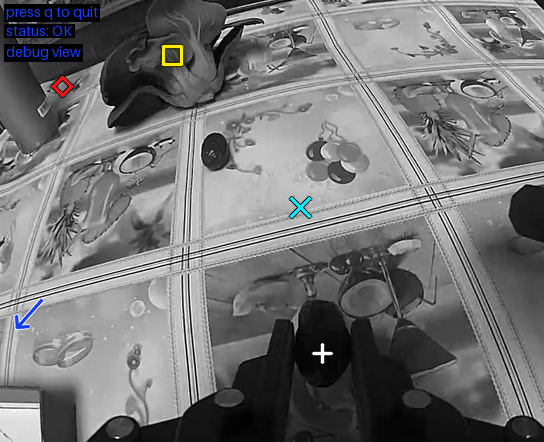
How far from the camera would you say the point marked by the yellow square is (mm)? The camera is 259 mm from the point marked by the yellow square.
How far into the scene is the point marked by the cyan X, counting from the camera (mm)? About 207 mm from the camera.
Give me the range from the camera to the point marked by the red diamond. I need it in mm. About 451 mm from the camera.
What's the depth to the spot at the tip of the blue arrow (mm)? The spot at the tip of the blue arrow sits about 196 mm away.
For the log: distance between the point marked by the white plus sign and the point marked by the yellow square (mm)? Straight line: 250 mm.
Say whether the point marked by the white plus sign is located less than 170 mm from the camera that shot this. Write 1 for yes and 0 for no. 1
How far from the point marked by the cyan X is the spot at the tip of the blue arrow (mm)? 212 mm or so.
